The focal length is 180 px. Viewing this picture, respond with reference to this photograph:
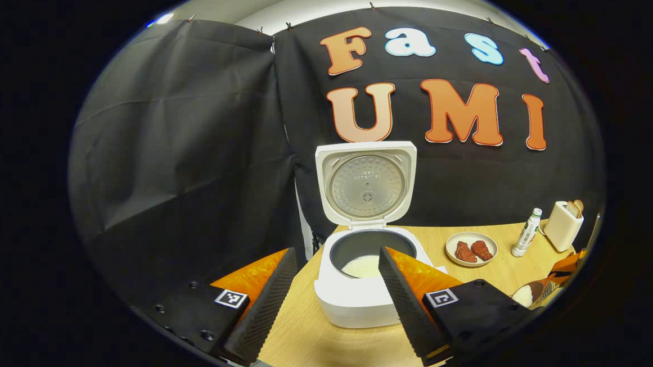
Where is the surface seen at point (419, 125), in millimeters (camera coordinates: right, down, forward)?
(374, -265, 621)

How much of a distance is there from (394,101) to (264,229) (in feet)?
2.975

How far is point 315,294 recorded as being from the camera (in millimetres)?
398

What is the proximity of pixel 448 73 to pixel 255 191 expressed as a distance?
3.410ft

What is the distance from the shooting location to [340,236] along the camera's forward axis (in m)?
0.459

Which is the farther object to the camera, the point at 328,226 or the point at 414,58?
the point at 328,226

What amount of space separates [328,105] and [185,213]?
866 millimetres

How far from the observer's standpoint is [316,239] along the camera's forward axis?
1.172 m

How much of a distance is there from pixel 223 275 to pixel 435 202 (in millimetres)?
977

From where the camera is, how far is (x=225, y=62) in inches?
22.64

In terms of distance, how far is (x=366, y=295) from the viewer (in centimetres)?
21.9

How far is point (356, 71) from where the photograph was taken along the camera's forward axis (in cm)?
68.9

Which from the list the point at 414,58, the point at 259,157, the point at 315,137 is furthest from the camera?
the point at 315,137

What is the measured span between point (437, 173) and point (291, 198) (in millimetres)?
791

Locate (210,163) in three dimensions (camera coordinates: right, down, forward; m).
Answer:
(-0.444, -0.084, 0.579)

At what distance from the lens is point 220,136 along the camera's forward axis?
0.615 metres

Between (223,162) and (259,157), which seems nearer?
(223,162)

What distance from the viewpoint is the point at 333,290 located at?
23.7 centimetres

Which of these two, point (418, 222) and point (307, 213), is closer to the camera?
point (418, 222)

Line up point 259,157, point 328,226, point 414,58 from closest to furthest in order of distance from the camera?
point 414,58 < point 259,157 < point 328,226

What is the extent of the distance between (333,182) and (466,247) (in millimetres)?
511

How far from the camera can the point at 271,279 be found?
0.093 metres

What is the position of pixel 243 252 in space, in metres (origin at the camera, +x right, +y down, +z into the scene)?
(-0.381, 0.353, 0.703)
